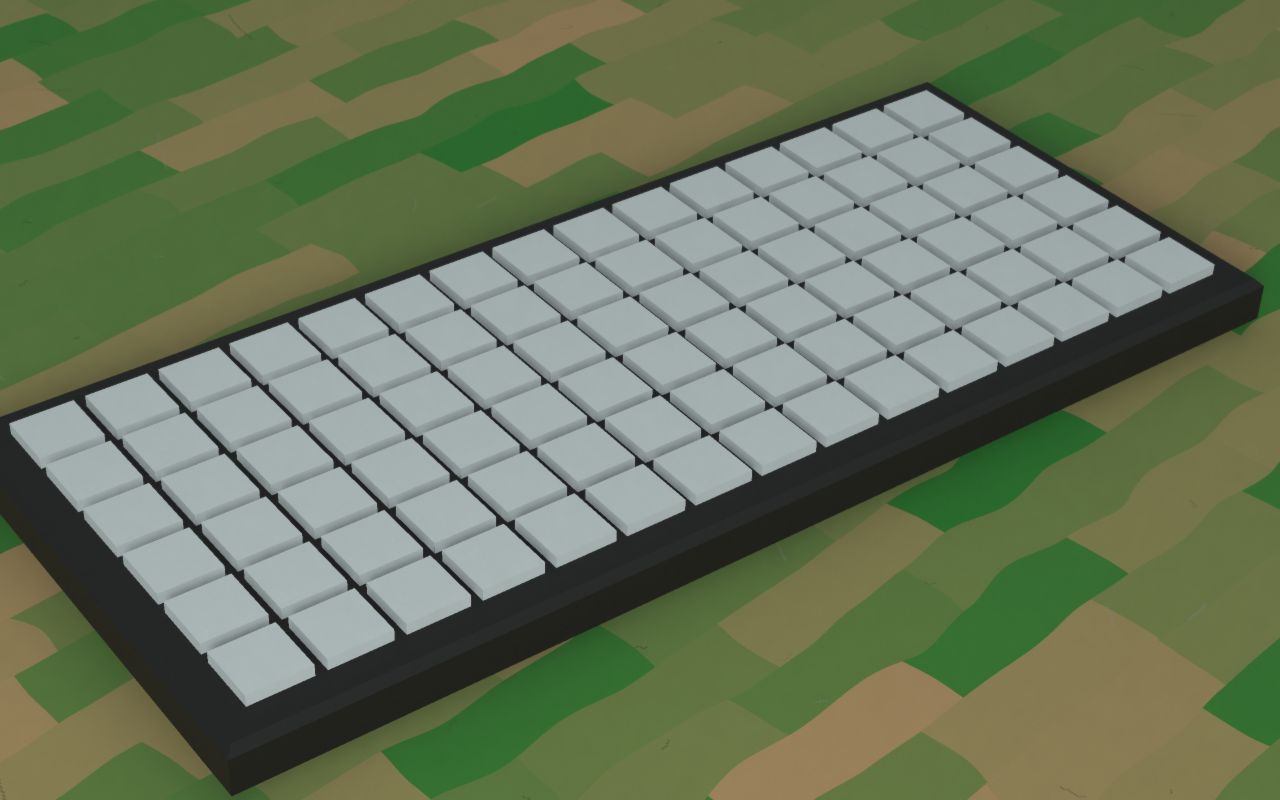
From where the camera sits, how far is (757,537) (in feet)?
1.803

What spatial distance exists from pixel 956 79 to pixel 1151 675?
26.6 centimetres

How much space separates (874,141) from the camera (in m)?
0.673

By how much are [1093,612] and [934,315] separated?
100 millimetres

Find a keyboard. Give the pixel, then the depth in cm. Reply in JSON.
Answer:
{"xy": [583, 417], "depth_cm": 56.7}

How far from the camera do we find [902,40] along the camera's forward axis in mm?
758

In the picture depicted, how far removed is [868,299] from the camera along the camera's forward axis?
2.000ft

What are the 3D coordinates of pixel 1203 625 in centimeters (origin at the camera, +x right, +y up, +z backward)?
(12.5, -5.0, -53.8)

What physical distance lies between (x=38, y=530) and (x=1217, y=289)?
0.980ft

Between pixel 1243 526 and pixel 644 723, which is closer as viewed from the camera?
pixel 644 723

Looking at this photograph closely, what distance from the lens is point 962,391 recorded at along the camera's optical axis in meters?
0.584

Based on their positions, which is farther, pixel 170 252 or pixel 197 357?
pixel 170 252

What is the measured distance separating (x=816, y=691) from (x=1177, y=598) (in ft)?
0.292

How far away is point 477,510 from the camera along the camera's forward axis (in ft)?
1.765

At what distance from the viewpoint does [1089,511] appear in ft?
1.870

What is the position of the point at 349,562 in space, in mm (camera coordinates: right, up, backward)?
(-62, -35, -522)

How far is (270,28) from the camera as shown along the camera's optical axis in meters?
0.755

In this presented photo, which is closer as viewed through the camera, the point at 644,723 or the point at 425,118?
the point at 644,723
